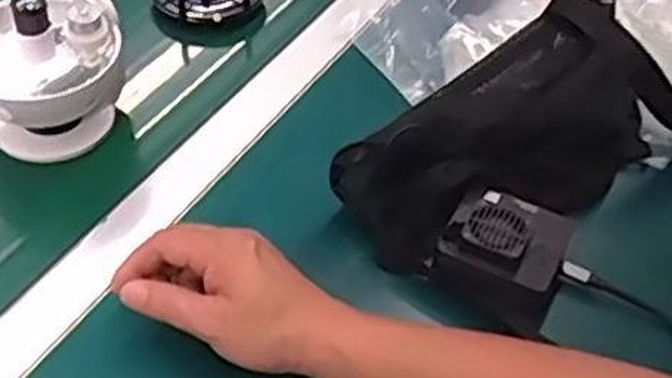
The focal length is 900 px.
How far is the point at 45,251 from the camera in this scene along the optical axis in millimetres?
729

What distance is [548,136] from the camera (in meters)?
0.672

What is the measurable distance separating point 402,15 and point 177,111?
21.5 cm

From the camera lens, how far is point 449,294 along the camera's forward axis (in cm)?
59.5

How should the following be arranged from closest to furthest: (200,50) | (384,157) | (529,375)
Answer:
(529,375) → (384,157) → (200,50)

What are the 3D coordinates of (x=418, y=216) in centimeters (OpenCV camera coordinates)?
(5.6, 1.8, 61.3)

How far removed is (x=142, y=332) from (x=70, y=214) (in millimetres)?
224

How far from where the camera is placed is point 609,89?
655mm

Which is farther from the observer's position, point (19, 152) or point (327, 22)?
point (327, 22)

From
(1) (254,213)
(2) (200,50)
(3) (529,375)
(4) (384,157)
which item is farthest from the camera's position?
(2) (200,50)

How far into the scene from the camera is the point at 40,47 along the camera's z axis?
63.0cm

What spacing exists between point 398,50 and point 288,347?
31.4cm

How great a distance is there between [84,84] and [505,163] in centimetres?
30.4

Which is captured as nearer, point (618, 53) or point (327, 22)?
point (618, 53)

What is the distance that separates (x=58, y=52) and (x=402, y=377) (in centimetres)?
33.2

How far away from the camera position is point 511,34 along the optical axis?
0.736m

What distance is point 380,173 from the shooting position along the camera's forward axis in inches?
23.91

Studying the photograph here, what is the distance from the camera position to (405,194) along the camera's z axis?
611 mm

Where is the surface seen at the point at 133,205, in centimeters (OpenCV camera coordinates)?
(-16.5, 1.4, 73.5)

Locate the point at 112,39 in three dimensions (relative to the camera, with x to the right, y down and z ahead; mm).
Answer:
(-159, -107, 636)

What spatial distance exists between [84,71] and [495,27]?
0.324m

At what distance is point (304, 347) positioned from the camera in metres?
0.511

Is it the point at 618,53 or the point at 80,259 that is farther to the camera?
the point at 80,259
